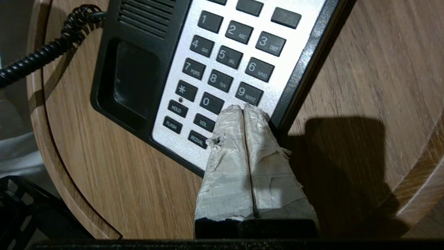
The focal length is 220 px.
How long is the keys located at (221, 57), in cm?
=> 1.5 cm
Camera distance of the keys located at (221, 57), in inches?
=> 5.3 in
